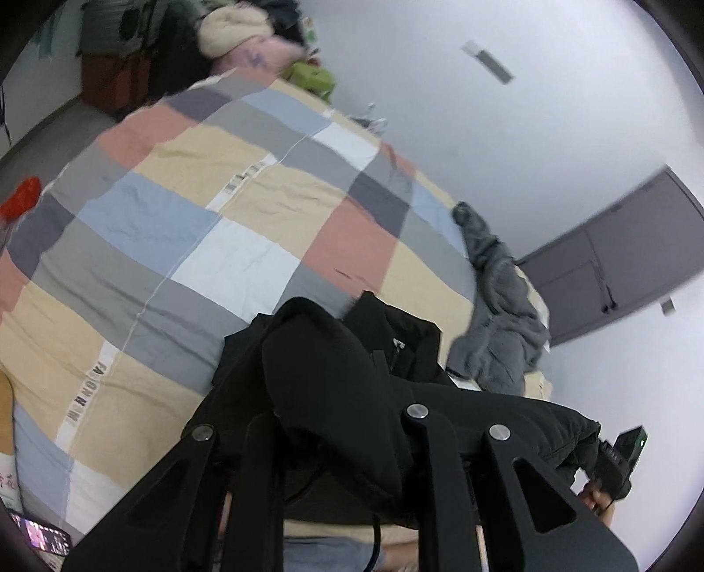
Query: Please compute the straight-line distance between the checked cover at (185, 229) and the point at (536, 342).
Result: 97.8 centimeters.
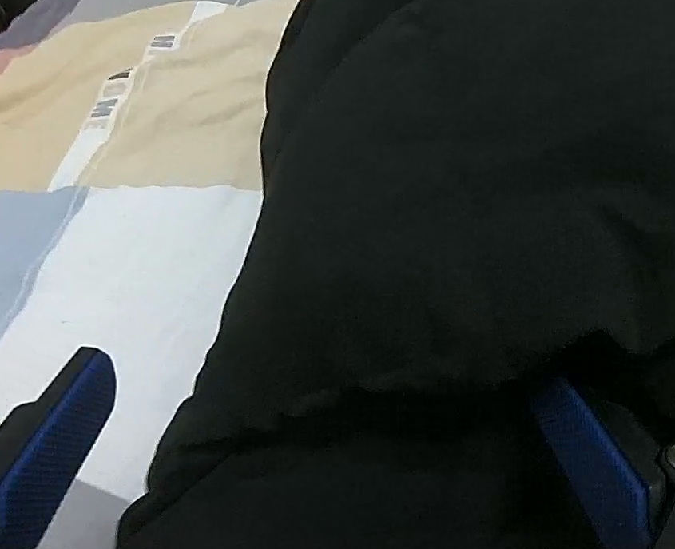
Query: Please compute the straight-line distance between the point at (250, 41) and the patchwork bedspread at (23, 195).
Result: 19.3 centimeters.
